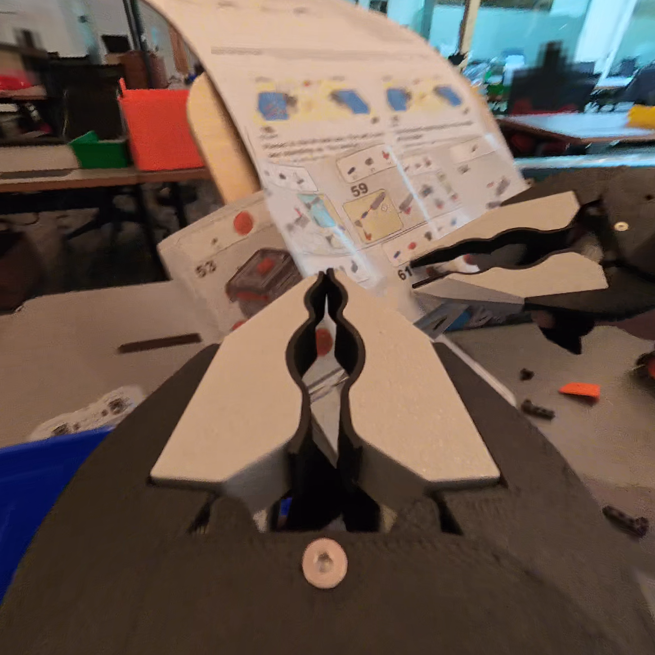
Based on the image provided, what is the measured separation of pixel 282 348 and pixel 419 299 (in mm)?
169

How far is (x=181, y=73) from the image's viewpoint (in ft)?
15.253

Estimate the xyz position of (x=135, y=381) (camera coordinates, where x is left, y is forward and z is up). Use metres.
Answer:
(0.233, 0.442, -0.064)

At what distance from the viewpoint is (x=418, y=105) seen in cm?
33.6

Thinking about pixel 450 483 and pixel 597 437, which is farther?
pixel 597 437

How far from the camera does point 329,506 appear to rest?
331 millimetres

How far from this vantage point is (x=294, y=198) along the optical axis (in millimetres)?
243

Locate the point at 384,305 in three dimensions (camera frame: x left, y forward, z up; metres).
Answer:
(-0.017, 0.110, 0.007)

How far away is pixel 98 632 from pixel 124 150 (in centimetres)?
187.6

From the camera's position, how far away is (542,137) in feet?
7.331

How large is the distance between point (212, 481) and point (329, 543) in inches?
0.94

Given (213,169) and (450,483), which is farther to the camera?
(213,169)

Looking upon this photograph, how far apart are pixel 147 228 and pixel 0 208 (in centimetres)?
58.4

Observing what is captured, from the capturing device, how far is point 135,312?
551 millimetres

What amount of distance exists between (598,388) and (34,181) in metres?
1.822

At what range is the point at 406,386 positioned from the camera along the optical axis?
8.3 cm

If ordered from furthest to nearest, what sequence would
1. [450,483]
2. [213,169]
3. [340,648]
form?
[213,169]
[450,483]
[340,648]

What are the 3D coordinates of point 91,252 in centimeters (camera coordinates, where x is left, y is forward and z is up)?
(152.8, 232.2, 49.3)

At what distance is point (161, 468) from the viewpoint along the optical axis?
0.218ft

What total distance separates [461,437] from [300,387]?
3.5cm

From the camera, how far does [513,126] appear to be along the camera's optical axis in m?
2.301

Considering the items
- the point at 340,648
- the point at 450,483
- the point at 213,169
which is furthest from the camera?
the point at 213,169
